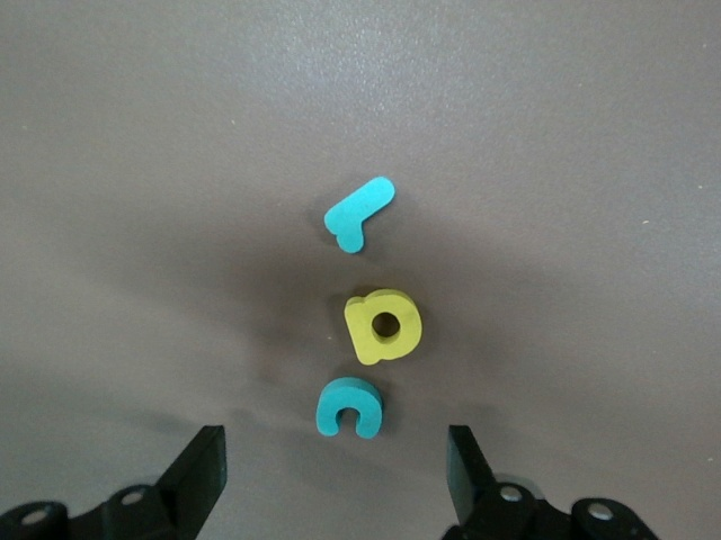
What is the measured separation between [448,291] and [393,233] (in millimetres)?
29

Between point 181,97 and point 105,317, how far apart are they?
82 mm

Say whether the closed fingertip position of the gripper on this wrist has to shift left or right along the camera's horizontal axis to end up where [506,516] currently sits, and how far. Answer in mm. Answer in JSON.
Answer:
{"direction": "right", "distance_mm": 43}

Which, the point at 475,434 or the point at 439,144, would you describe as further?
the point at 475,434

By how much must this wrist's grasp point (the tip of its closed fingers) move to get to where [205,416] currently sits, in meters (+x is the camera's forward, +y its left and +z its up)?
(0.002, 0.050, 0.008)

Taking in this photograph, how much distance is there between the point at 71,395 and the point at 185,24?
0.138m

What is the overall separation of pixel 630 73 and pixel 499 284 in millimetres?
79

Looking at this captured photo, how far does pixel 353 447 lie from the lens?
6.74 inches

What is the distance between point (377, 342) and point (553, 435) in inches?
3.25

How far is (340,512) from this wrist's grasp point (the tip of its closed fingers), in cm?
3.9

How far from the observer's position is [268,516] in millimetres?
179

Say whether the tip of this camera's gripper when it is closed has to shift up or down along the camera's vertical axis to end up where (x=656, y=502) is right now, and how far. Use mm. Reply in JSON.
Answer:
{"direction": "down", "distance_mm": 33}

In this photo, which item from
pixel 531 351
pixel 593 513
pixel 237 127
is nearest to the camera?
pixel 593 513

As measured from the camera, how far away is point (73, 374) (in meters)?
0.161

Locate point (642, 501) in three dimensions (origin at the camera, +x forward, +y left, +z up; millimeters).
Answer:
(180, -116, -94)

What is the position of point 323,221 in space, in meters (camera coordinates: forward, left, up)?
(0.148, 0.014, 0.018)

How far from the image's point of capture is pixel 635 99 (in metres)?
0.140

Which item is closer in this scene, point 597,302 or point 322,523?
point 597,302

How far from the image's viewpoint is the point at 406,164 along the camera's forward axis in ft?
0.473

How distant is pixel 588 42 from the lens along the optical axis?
5.34 inches

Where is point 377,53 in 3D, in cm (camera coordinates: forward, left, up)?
(13.6, -0.4, 6.9)

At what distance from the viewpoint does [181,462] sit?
12.6 cm

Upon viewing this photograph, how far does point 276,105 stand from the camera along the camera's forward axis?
0.456ft

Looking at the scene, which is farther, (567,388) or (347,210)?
(567,388)

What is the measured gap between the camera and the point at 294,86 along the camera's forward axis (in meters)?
0.138

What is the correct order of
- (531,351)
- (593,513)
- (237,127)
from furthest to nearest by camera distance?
(531,351), (237,127), (593,513)

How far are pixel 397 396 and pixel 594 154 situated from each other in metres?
0.110
